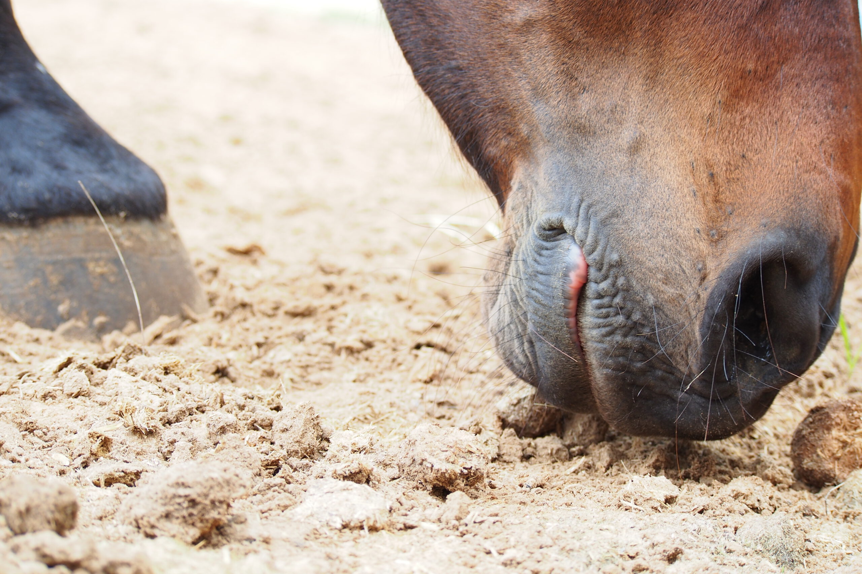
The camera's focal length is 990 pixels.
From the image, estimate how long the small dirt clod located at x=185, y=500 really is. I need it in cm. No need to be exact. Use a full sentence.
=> Taking its longest dimension, the small dirt clod located at x=185, y=500 measures about 5 cm.
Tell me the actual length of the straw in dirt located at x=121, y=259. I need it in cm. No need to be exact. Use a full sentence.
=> The overall length of the straw in dirt located at x=121, y=259 works out to 10 cm.
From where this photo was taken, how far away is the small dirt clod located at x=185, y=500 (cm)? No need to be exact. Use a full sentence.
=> The distance between the camera and the small dirt clod located at x=185, y=500 comes out to 37 cm.
